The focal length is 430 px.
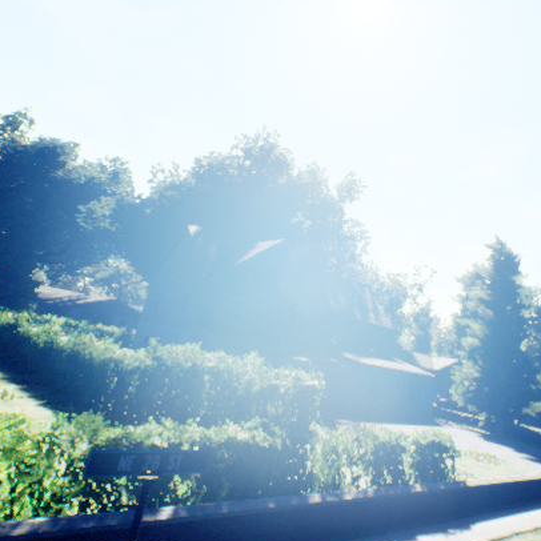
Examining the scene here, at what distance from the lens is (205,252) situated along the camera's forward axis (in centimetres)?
3216

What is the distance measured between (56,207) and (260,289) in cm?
4436

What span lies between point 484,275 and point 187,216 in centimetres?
2974

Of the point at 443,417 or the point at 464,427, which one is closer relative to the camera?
the point at 464,427

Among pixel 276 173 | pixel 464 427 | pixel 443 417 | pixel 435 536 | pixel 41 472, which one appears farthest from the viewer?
pixel 276 173

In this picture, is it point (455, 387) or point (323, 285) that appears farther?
point (455, 387)

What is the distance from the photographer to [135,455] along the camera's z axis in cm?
365

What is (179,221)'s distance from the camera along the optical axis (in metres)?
45.7

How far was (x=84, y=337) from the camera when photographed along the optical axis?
878 inches

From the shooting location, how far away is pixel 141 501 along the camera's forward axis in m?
3.67

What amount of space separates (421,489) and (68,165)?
6759 centimetres

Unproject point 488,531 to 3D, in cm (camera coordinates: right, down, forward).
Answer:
(541, 634, 1067)

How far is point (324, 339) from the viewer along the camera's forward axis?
117 ft

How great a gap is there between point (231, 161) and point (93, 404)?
45182mm

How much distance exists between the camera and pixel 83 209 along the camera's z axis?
178 feet

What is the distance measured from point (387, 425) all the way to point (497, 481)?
48.5 ft

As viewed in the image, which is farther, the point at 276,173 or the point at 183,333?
the point at 276,173

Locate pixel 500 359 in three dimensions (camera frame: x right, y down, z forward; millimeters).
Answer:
(18997, 7242, 33877)

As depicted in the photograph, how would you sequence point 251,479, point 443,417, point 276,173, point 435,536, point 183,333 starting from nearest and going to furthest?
point 251,479 < point 435,536 < point 183,333 < point 443,417 < point 276,173

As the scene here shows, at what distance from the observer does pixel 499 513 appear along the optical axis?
12.2 meters

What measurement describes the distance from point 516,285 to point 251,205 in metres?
30.0

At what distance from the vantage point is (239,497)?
847 centimetres

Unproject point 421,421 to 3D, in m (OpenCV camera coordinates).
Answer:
(11.68, 11.37, 32.77)
